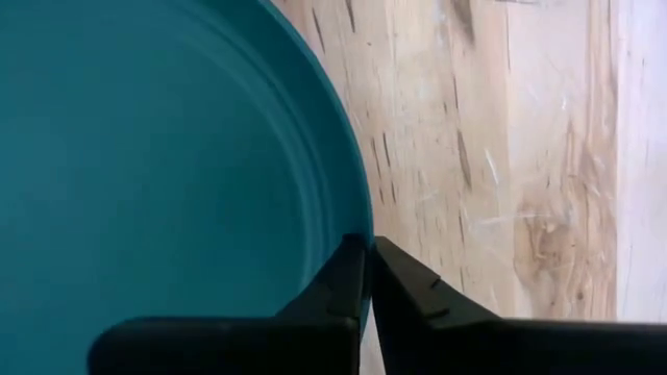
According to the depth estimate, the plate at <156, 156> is 4.9 in from the camera.
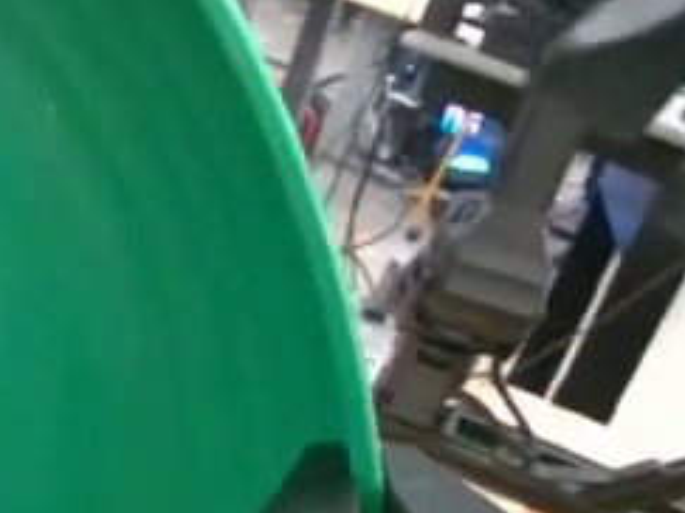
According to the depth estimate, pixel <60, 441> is 5.7 in from the camera.
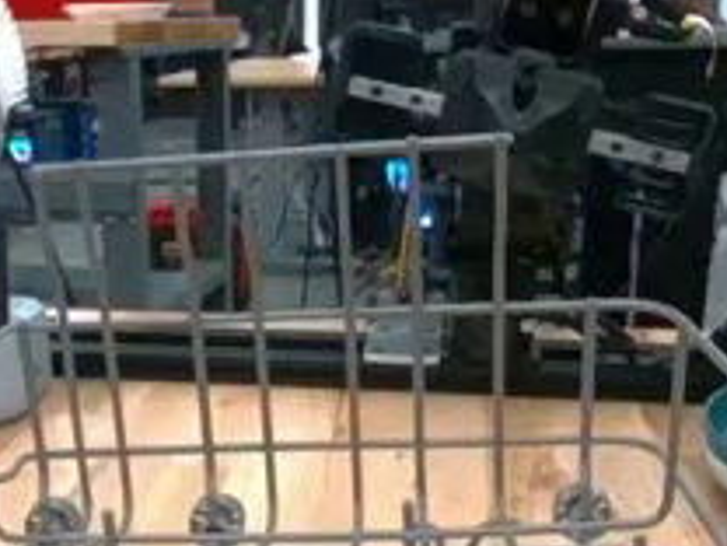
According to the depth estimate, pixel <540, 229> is 28.2 in from the camera.
